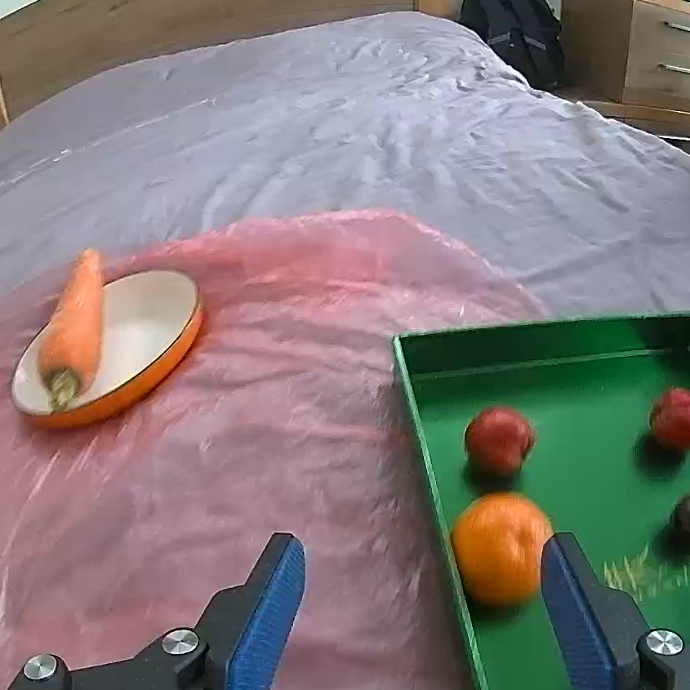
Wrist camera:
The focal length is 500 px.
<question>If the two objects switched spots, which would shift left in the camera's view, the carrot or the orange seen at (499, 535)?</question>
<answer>the orange</answer>
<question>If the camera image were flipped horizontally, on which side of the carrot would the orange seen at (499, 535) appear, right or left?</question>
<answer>left</answer>
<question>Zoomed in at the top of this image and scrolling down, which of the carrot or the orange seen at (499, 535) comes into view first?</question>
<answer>the carrot</answer>
